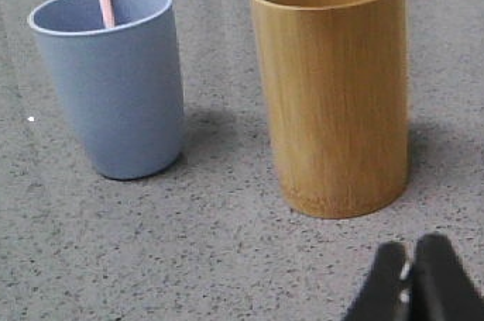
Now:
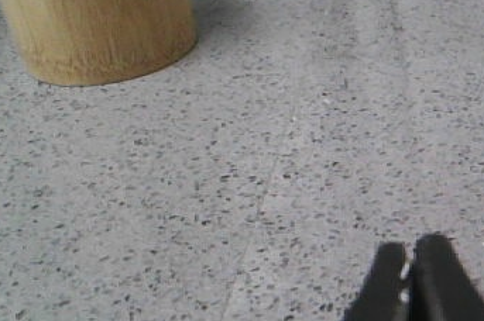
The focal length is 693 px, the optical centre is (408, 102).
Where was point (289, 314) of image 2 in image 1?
out of view
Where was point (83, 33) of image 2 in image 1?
[331, 182]
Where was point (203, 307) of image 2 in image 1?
out of view
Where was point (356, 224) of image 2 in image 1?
out of view
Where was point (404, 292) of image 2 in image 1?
on the gripper
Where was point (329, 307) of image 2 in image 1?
out of view
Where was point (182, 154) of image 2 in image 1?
hidden
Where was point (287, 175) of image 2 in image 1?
out of view
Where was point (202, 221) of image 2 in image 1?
out of view
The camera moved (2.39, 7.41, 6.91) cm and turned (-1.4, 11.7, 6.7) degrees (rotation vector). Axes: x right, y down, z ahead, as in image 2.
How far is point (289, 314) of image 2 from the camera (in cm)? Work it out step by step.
Same point in image 1: out of view, so can't triangulate
Depth by eye ≈ 19.5 cm
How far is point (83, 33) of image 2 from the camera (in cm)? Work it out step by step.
Same point in image 1: (331, 182)
Lens distortion: small
With the camera's turn undone = (331, 182) rotated by (1.4, -11.7, -6.7) degrees = (193, 185)
Disparity in y = 185 − 33 = 152 px
Pixels from centre = 185 − 102 = 83 px
Depth = (focal length × move down − pixels from centre × move ahead) / disparity = (693 × 7.41 − 83 × 6.91) / 152 = (5135.13 − 573.53) / 152 = 4561.6 / 152 = 30.0 cm
